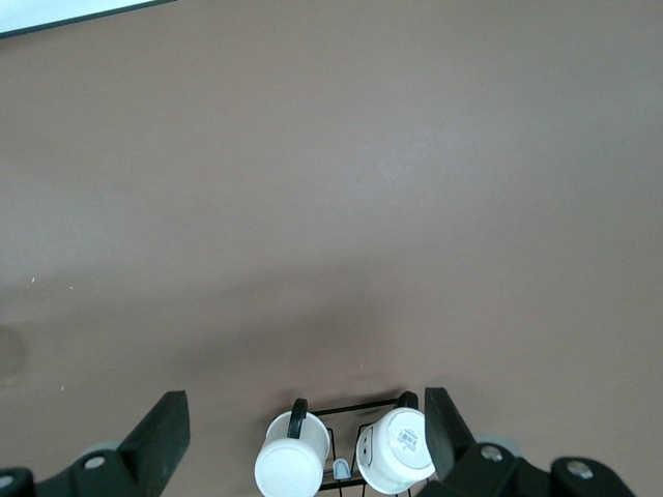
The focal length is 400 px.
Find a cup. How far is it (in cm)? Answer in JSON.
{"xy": [293, 455], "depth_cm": 49.6}
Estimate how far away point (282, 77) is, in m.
0.59
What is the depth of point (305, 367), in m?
0.64
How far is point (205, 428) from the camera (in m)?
0.66
